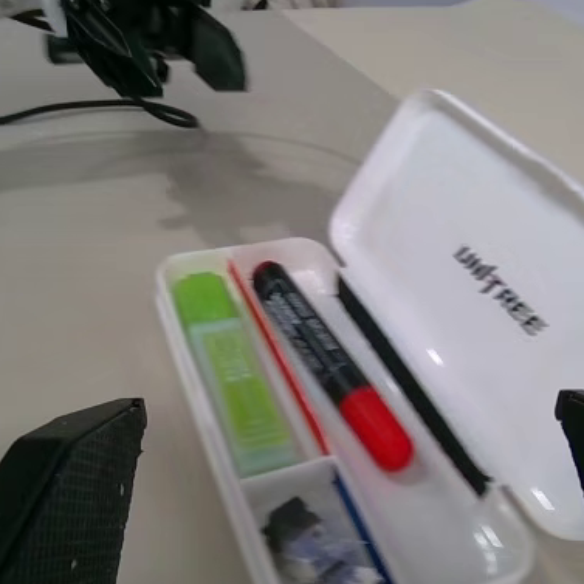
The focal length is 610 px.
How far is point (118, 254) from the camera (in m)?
0.327
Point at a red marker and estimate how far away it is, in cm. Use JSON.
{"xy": [288, 309], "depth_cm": 27.2}
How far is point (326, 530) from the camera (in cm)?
20.7
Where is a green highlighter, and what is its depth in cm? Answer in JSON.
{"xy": [257, 432], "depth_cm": 22.6}
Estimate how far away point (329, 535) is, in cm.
20.7
